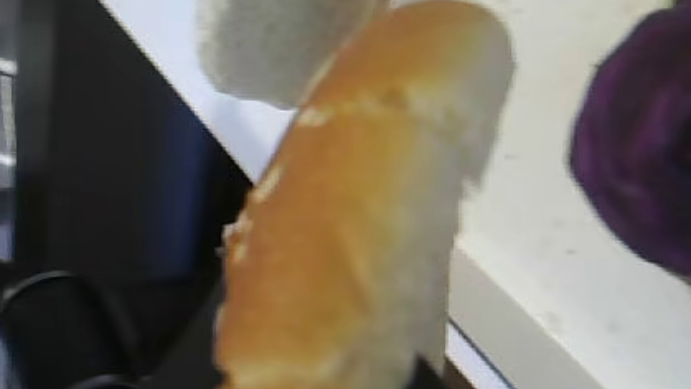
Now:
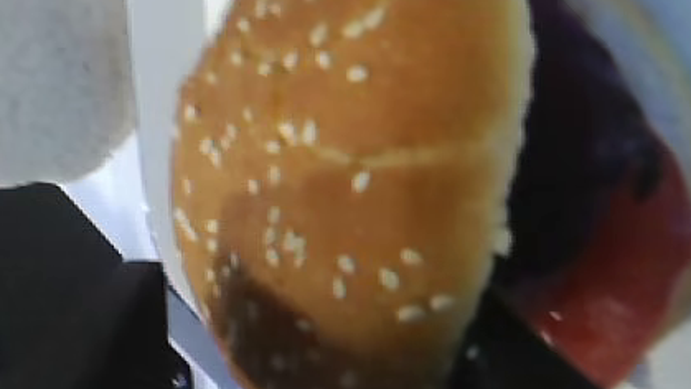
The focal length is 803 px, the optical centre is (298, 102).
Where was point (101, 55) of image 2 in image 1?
[342, 5]
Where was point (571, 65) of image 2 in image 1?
out of view
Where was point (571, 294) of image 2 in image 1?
out of view
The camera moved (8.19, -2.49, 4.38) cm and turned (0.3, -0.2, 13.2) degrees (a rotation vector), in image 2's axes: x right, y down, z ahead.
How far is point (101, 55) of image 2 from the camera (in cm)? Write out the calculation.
In image 1: (342, 5)
Lens distortion: small
With the camera's turn undone = (342, 5) rotated by (-0.3, 0.2, -13.2) degrees = (322, 1)
Parallax in x = 322 - 101 = 221 px
Pixels from centre = 322 - 298 = 24 px
Depth = (focal length * move right - pixels from centre * move ahead) / parallax = (803 * 8.19 - 24 * 4.38) / 221 = (6576.57 - 105.12) / 221 = 6471.45 / 221 = 29.3 cm
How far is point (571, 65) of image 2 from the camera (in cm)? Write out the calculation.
In image 1: out of view, so can't triangulate
Depth ~ 11.3 cm
